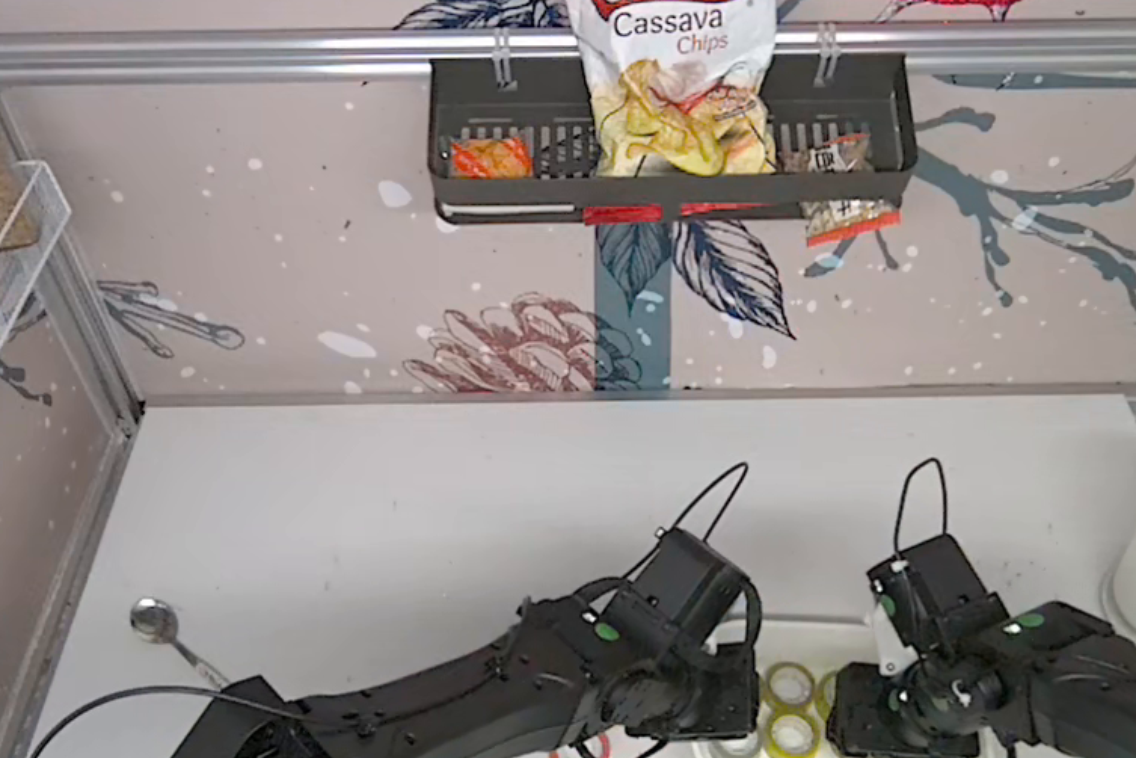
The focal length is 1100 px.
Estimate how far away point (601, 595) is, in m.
0.72
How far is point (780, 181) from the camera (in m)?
0.92
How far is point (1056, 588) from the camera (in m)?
1.06
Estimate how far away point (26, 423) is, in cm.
111.3
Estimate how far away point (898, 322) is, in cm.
121.6
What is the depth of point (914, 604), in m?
0.73
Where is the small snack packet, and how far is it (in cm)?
(821, 222), 91.2 cm
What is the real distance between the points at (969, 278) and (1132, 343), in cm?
21.7
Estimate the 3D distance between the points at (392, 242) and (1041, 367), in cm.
73.7
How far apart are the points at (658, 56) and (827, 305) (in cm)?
43.5
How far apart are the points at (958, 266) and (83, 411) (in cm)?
97.7
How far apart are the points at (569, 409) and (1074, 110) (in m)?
0.60
